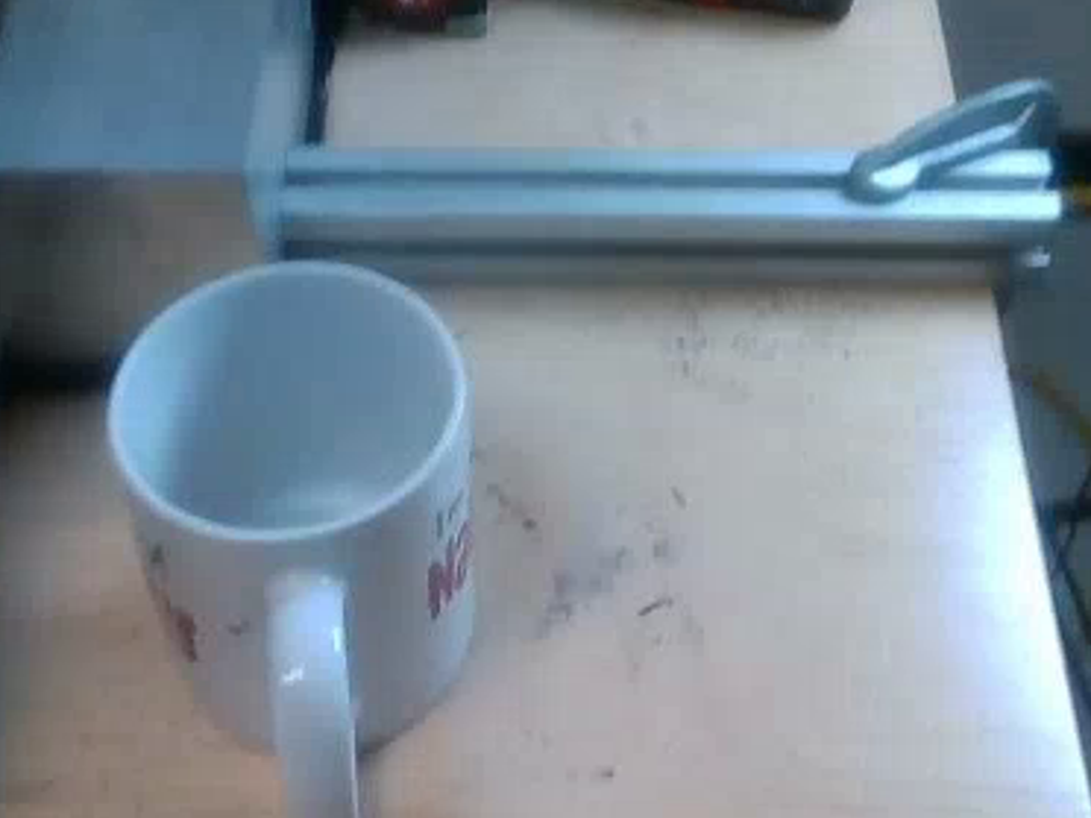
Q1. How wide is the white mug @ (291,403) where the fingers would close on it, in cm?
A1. Something like 7.5 cm.

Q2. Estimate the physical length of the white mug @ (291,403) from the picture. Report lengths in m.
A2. About 0.122 m, I think.

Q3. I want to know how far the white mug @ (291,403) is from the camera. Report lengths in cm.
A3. 46.1 cm or so.

